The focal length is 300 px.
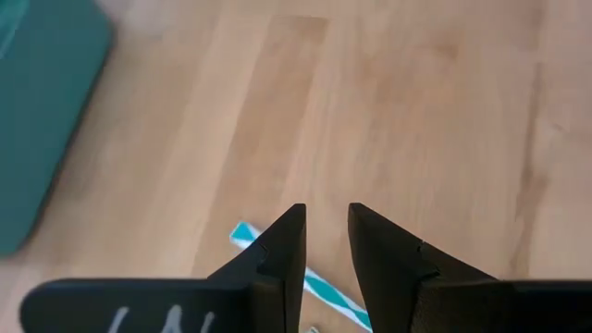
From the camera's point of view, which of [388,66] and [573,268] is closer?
[573,268]

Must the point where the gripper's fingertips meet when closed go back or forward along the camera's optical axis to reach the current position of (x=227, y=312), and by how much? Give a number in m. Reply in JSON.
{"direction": "back", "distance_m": 0.073}

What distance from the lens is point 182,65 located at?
245 mm

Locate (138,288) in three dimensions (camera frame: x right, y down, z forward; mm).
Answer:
(-19, 14, 36)

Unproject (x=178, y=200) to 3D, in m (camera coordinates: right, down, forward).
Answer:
(-0.087, 0.022, 0.216)

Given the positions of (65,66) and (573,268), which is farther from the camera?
(65,66)

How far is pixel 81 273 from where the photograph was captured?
219mm

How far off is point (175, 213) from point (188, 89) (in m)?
0.098

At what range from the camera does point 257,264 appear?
0.210 feet

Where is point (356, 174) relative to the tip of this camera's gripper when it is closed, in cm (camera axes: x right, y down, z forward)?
(2.7, -1.6, 8.4)

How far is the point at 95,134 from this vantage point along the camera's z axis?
0.248 m

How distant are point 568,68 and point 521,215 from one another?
9.6cm

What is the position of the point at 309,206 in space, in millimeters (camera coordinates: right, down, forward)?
(7, 24, 195)

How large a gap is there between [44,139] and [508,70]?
1.080 ft

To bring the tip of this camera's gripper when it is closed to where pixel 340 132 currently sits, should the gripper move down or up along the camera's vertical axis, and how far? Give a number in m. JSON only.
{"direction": "up", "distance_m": 0.044}

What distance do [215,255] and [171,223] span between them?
0.042 meters

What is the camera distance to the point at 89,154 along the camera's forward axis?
24.4cm

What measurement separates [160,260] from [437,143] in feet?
0.661

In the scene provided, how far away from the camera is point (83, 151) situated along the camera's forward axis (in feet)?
0.807

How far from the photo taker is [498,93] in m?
0.187

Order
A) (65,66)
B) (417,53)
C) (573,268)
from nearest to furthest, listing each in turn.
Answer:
(573,268) < (417,53) < (65,66)

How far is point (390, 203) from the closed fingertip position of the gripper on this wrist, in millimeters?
89

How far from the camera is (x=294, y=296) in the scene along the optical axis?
0.078 m

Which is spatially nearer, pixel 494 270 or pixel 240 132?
pixel 494 270

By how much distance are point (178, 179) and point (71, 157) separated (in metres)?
0.106

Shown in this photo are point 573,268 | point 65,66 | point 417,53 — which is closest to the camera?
point 573,268

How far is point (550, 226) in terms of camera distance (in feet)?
0.538
